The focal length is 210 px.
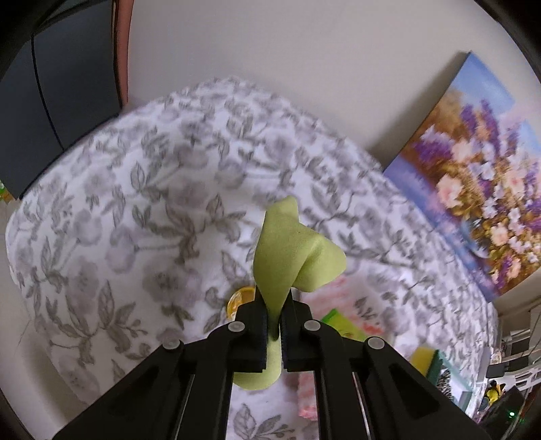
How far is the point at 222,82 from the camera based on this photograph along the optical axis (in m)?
0.441

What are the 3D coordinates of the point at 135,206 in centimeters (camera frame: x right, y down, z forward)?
(-18.2, -3.5, 23.9)

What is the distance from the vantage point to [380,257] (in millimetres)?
307

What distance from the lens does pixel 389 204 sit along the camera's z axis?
374 millimetres

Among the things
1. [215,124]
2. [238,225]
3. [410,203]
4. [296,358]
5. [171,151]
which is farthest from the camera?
[410,203]

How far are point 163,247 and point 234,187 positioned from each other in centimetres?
13.2

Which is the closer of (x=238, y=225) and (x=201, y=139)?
(x=238, y=225)

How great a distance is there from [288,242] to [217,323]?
0.153 meters

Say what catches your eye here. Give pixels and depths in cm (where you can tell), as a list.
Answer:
- green packet (345, 325): 18.9 cm
- lime cloth (287, 257): 10.3 cm
- yellow disc (238, 298): 21.8 cm
- floral blanket (142, 217): 23.6 cm
- flower painting (473, 190)

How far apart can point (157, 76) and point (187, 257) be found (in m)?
0.967

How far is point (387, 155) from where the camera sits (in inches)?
17.39

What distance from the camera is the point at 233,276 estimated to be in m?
0.237

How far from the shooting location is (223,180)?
0.967 feet

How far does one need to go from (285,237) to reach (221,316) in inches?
5.91

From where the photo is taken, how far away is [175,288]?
211 mm

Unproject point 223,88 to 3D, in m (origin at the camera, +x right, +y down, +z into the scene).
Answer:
(-0.117, -0.364, 0.425)

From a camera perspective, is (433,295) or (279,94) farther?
(279,94)

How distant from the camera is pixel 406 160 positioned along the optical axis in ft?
1.196
